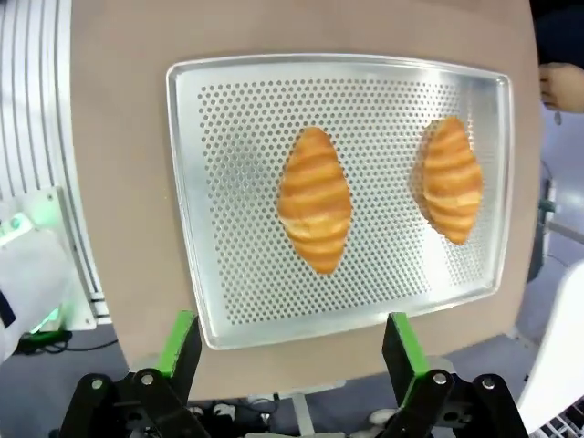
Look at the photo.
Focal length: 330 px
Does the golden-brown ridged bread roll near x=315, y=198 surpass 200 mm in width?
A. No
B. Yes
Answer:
A
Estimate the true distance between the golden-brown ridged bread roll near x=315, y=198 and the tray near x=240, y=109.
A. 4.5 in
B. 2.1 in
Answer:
A
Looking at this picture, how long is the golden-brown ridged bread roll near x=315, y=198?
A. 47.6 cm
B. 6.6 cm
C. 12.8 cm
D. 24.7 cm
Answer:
C
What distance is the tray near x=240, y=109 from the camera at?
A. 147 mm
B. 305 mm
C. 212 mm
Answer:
B
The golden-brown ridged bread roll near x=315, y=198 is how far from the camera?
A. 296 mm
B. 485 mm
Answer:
A
